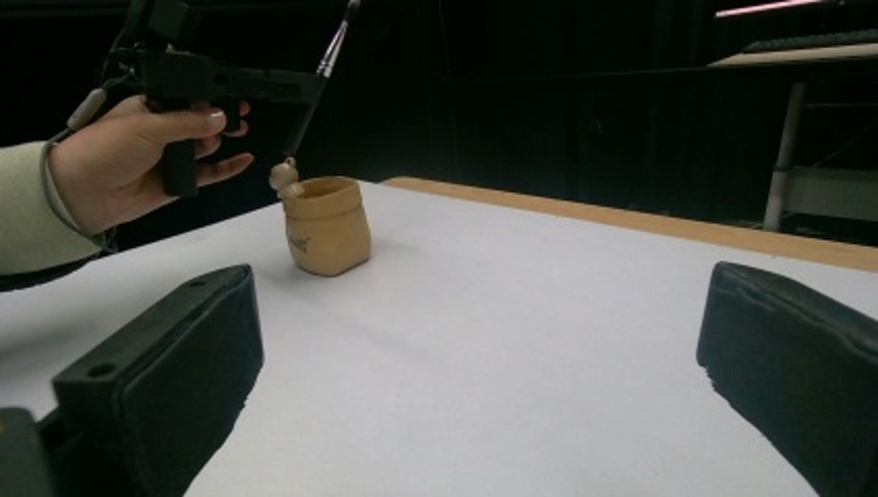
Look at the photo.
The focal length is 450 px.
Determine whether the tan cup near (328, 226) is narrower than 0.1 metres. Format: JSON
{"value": true}
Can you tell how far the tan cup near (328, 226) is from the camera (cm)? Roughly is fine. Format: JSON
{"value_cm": 40}
